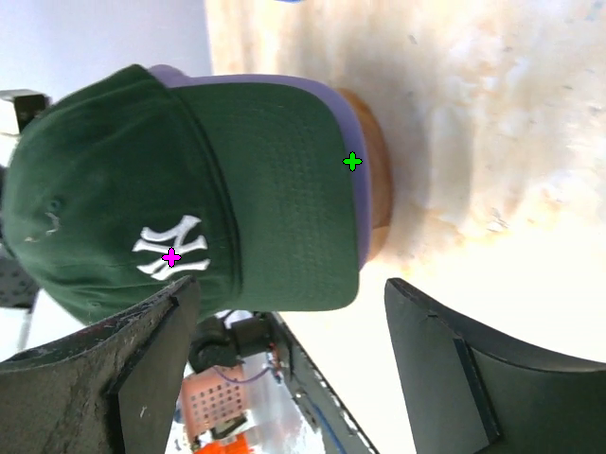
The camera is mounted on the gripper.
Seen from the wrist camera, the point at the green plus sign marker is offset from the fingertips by 1.2 inches to the right.
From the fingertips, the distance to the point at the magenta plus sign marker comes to 3.5 inches.
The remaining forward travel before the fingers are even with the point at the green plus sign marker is 2.8 inches.
